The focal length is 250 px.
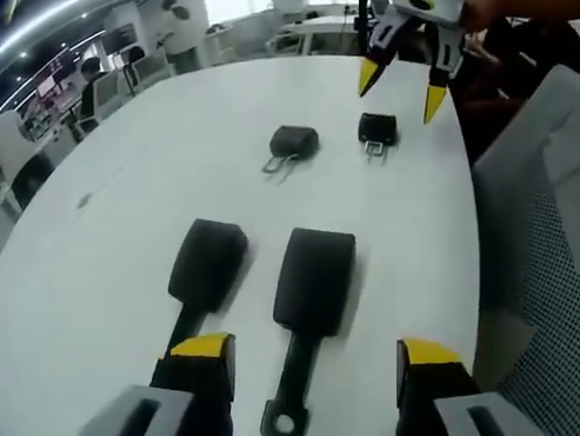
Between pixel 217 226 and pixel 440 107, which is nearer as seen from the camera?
pixel 217 226

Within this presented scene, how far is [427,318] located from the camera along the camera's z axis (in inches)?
6.20

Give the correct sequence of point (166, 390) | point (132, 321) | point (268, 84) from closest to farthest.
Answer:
point (166, 390), point (132, 321), point (268, 84)

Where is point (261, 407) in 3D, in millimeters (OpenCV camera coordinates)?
(-23, 131, 137)

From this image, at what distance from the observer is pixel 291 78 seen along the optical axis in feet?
1.654

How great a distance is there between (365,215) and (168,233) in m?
0.208

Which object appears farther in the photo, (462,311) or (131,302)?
(131,302)

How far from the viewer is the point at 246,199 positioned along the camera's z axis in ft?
0.875

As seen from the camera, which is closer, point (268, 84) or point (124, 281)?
point (124, 281)

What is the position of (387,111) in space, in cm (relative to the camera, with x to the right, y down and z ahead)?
(15.4, -17.2, 35.3)

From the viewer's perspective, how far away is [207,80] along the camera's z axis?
62.9 centimetres

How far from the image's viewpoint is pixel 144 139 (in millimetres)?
442

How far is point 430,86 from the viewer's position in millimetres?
219

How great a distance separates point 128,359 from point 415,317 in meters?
0.247

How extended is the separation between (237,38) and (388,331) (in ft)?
10.057

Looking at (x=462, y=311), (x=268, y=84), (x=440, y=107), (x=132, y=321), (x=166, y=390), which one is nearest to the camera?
(x=166, y=390)

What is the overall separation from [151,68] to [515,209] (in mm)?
2927

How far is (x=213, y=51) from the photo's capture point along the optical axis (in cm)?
249.0

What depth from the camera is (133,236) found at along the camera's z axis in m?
0.260

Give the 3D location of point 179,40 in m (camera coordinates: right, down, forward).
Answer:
(-1.389, -2.111, 2.233)

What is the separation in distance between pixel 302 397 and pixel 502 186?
27.5 centimetres

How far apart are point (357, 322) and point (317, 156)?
20.1 cm

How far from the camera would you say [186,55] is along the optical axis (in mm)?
2393
